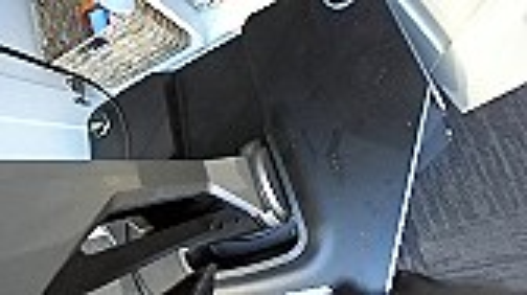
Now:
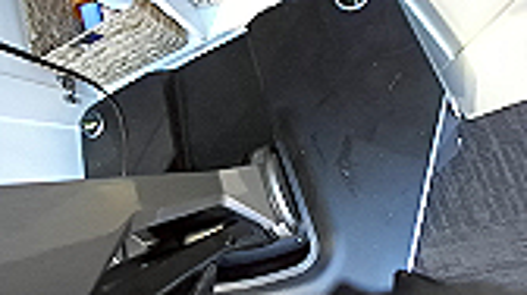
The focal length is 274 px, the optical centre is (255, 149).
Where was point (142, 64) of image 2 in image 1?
[146, 67]
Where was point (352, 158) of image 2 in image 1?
[341, 150]
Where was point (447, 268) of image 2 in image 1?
[446, 262]
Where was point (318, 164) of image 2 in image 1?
[308, 157]
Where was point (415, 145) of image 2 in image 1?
[401, 137]
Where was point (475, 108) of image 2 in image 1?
[467, 101]
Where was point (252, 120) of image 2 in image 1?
[247, 117]
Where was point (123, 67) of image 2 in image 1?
[129, 70]
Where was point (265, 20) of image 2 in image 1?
[259, 20]
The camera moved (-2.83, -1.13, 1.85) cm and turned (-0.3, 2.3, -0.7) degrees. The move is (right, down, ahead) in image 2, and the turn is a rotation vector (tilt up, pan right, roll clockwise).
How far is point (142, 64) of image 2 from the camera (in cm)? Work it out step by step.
Match in image 1: (146, 67)
Lens distortion: small
Without the rotation = (146, 67) rotated by (0.3, -2.3, 0.7) degrees = (134, 63)
Disparity in x = 134 - 142 = -8 px, too small to triangulate
Estimated depth ≈ 73.9 cm
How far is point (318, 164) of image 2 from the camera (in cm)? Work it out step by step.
Match in image 1: (308, 157)
Lens distortion: small
Without the rotation = (308, 157) rotated by (0.3, -2.3, 0.7) degrees = (297, 156)
Disparity in x = 297 - 318 = -21 px
Pixels from centre = 297 - 255 = 42 px
Depth = (focal length × move right - pixels from centre × move ahead) / disparity = (274 × (-2.83) - 42 × 1.85) / (-21) = (-775.42 - 77.7) / (-21) = -853.12 / (-21) = 40.6 cm
